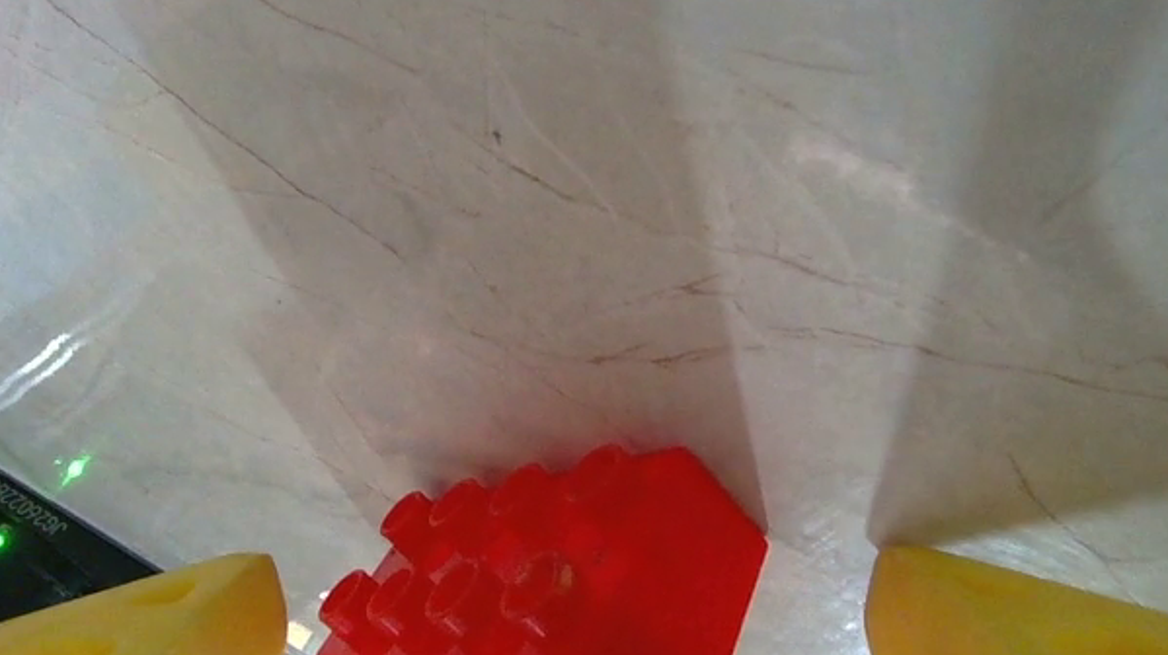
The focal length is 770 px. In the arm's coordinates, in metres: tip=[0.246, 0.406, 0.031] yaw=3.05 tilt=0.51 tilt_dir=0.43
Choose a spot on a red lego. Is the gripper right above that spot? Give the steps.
Red lego: pixel (545, 615)
Where the gripper would land: (572, 589)
Offset right in the image: about 0.002 m
Offset up in the image: about 0.011 m (measured in the arm's xy plane; from this camera angle, the point appears below the landing spot)
Image right, in the arm's axes = (cos(yaw), sin(yaw)) = (cos(3.05), sin(3.05)) = (-0.996, 0.091)
Image up, in the arm's axes = (-sin(yaw), cos(yaw)) = (-0.091, -0.996)
Move = offset right * image right + offset up * image up = 0.002 * (-0.996, 0.091) + 0.011 * (-0.091, -0.996) = (-0.003, -0.011) m
Target = tip + move = (0.246, 0.406) + (-0.003, -0.011) = (0.243, 0.395) m
Distance to move = sqrt((-0.003)^2 + (-0.011)^2) = 0.011 m
Lined up (within 0.02 m)? 0.011 < 0.02, so yes
